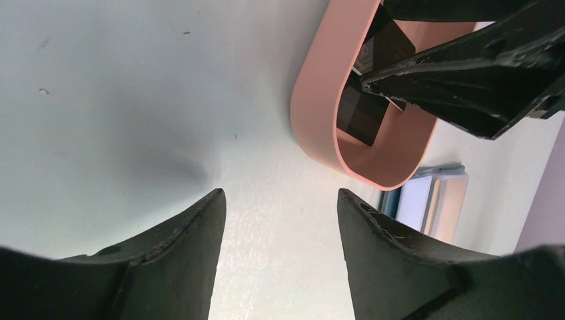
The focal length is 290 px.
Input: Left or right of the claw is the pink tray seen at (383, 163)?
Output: Right.
